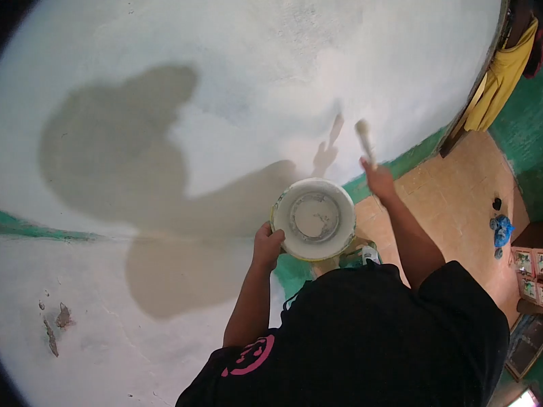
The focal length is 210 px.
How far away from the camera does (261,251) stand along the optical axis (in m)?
0.43

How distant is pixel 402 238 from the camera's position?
0.40m

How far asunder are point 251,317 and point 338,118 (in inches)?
22.20

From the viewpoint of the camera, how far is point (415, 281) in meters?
0.37

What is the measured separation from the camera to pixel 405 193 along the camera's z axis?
168.4 centimetres

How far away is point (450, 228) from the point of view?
1431 millimetres

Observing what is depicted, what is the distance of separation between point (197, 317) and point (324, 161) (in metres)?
0.77

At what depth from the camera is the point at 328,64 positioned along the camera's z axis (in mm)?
344

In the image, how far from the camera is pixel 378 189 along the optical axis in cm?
43.2

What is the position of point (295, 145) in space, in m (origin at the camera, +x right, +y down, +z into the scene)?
(0.068, -0.171, 0.592)

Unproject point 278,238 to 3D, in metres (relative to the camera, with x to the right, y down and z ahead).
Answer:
(0.016, 0.073, 0.436)

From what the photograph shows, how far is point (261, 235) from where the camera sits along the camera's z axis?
18.00 inches

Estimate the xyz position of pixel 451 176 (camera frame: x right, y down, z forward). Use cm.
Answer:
(170.1, -28.1, 143.0)

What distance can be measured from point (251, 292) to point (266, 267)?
0.06m

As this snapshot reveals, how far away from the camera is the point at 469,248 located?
1.40 meters
